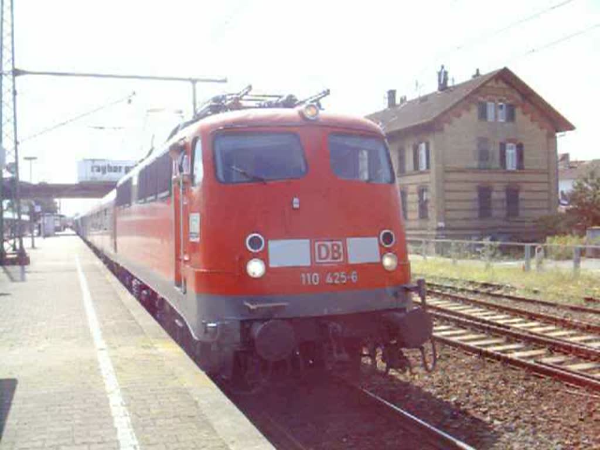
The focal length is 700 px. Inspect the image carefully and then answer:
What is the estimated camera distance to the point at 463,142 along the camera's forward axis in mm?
36125

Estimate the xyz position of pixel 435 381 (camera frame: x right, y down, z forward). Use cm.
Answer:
(156, 181, 803)

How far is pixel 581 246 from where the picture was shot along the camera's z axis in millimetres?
17406

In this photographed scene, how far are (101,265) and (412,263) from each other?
1160 cm

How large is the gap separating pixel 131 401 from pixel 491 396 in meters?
3.73

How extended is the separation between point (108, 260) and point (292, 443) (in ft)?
64.9

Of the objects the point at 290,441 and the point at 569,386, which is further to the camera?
the point at 569,386

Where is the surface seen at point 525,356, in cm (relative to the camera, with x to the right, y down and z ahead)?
(301, 176, 930)

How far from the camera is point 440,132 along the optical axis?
117ft

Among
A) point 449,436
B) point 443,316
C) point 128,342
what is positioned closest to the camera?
point 449,436

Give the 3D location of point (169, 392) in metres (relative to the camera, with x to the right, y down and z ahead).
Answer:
(-1.20, 1.54, 6.39)

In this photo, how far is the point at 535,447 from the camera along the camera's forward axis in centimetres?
582

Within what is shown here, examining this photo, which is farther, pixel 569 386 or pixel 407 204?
pixel 407 204

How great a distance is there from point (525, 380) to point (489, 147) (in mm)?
30491

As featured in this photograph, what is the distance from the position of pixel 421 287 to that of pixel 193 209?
2452mm

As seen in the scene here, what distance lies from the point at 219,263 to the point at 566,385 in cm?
419

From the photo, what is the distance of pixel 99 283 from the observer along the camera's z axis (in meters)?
18.4

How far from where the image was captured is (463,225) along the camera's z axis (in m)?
35.6

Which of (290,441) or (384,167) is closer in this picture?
(290,441)

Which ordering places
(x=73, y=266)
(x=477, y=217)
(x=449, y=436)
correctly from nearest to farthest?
(x=449, y=436), (x=73, y=266), (x=477, y=217)

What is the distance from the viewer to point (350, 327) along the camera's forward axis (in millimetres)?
6801

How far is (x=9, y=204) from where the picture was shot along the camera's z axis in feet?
181

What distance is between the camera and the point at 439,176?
35.3 metres
